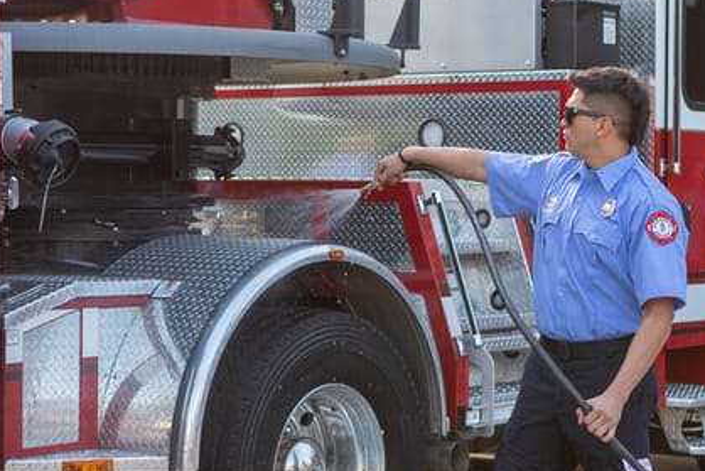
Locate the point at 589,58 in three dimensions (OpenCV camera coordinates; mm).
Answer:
(915, -684, 7497)

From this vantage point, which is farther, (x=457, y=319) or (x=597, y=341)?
(x=457, y=319)

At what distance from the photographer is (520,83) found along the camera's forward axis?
7.60 meters

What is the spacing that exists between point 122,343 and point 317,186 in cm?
147

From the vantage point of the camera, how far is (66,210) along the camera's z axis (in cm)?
644

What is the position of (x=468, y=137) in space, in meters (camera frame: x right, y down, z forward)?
(0.46, -0.39, 7.71)

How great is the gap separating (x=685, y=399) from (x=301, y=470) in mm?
2403

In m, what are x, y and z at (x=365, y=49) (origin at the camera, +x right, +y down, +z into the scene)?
(0.04, -0.63, 6.58)

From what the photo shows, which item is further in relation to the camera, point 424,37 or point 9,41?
point 424,37

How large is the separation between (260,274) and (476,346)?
1149mm

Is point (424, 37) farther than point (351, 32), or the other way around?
point (424, 37)

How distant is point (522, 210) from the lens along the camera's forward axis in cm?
562

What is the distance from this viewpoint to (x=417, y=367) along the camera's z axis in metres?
6.40

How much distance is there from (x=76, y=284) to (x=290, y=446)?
986mm

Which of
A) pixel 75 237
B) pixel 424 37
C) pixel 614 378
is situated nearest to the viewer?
pixel 614 378

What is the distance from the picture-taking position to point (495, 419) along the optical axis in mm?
6667

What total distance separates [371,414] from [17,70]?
1561mm

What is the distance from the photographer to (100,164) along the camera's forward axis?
6.62 m

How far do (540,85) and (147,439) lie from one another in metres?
2.77

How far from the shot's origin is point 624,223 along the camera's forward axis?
5.23m

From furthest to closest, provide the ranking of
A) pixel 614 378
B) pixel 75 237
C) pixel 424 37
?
pixel 424 37, pixel 75 237, pixel 614 378

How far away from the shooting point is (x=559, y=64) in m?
7.59

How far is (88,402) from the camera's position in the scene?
535cm
